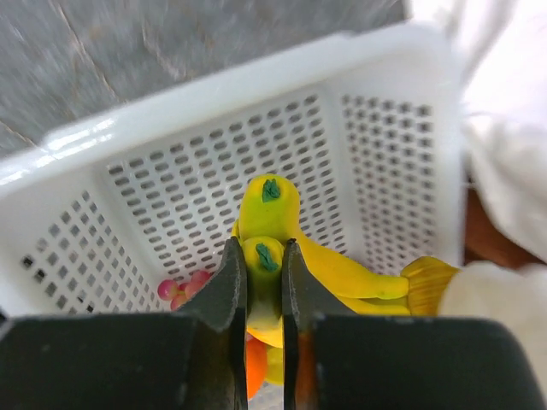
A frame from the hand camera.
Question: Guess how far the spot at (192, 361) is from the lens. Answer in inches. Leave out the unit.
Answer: 1.4

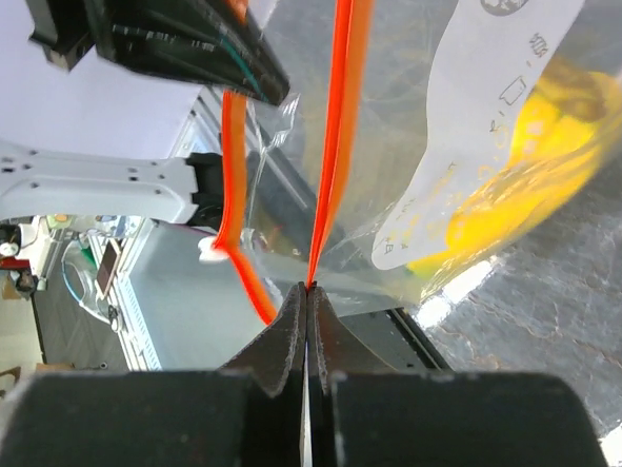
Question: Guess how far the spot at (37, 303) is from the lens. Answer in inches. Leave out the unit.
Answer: 162.1

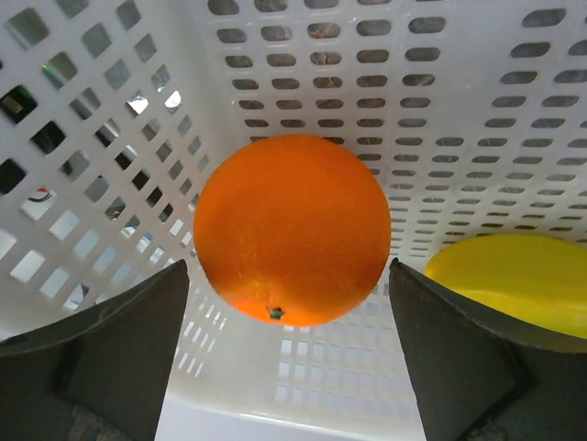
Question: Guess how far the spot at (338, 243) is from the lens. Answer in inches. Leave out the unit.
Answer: 5.0

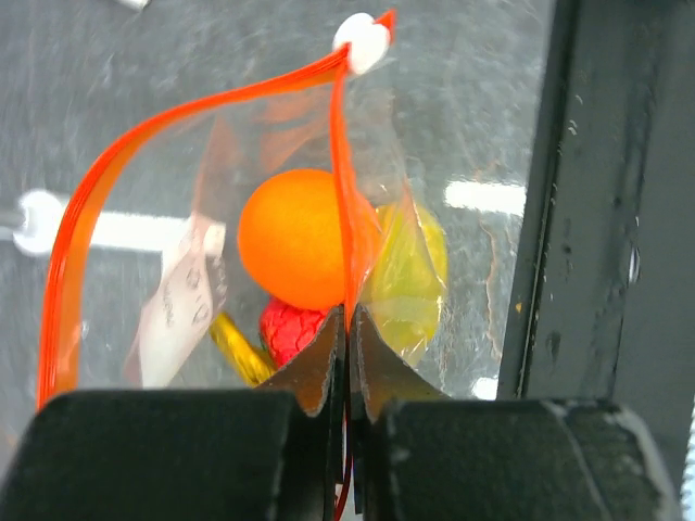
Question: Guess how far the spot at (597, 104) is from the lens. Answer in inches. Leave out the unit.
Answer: 12.9

